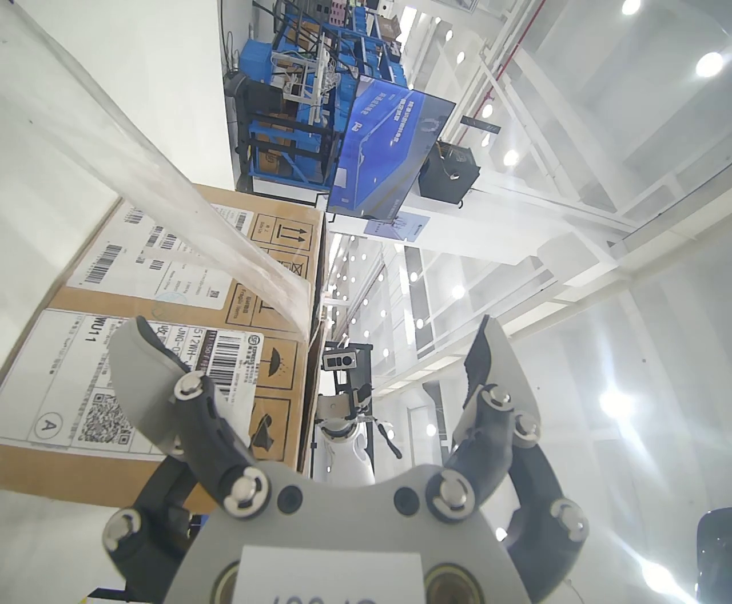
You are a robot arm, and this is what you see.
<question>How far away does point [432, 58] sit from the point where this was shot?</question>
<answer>Somewhere near 478.8 centimeters.</answer>
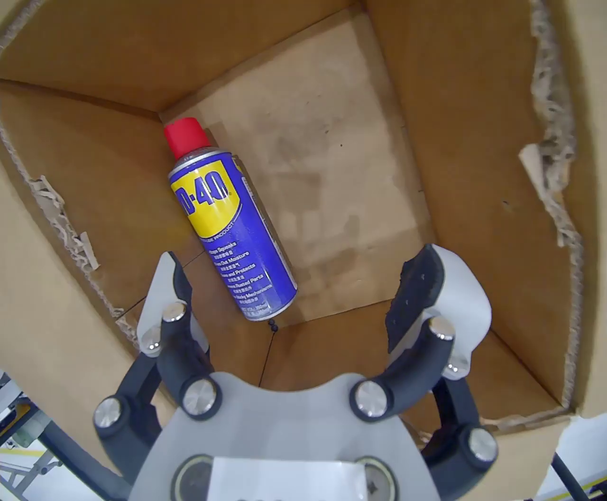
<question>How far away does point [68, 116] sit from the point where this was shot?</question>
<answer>Somewhere near 13.4 centimeters.</answer>
